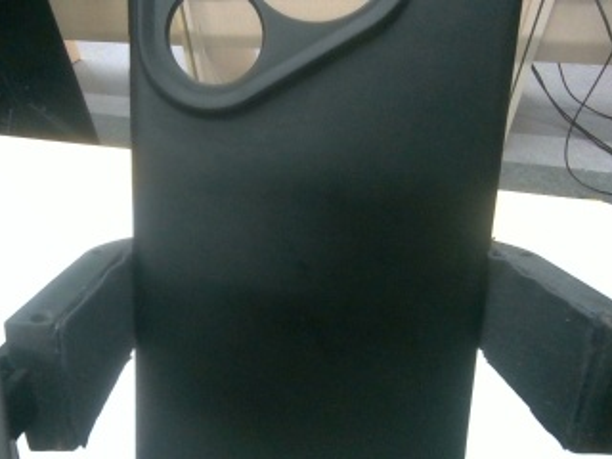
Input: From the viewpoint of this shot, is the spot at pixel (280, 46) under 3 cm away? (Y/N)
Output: N.
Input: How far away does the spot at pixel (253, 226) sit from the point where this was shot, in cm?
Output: The depth is 7.8 cm.
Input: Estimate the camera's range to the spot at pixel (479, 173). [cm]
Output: Close to 7.9 cm.
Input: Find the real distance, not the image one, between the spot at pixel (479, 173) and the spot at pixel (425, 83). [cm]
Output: Best guess: 1.9 cm.
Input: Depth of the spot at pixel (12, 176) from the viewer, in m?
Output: I'd say 0.446 m.
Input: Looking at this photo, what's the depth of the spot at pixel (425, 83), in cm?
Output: Maybe 7.5 cm.
